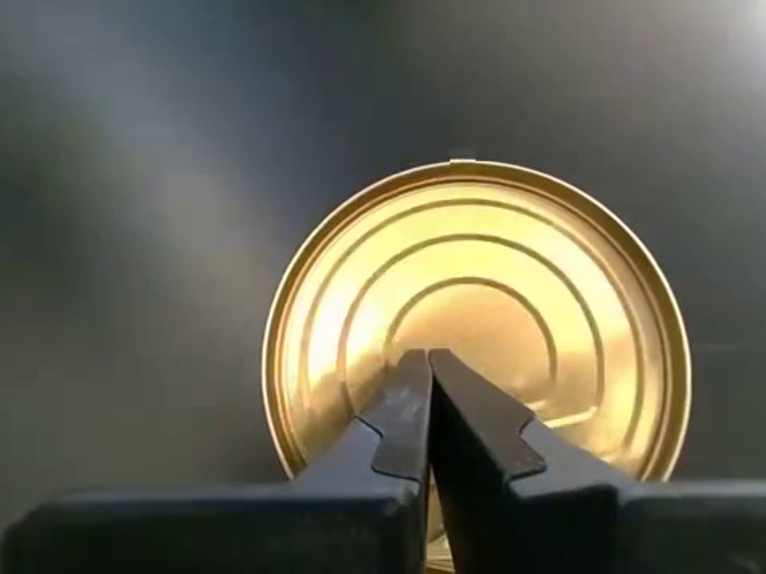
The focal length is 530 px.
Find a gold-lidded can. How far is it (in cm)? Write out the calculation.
Pixel: (471, 260)
Edge pixels: (270, 316), (681, 321)
Span in the image = √((681 - 270)² + (321 - 316)²) = 411 px
True span ≈ 8.6 cm
Distance from the camera = focal length · true span / span in the image = 530 · 8.6 / 411 = 11.1 cm
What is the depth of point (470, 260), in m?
0.11
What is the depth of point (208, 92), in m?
0.13
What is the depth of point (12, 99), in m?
0.13
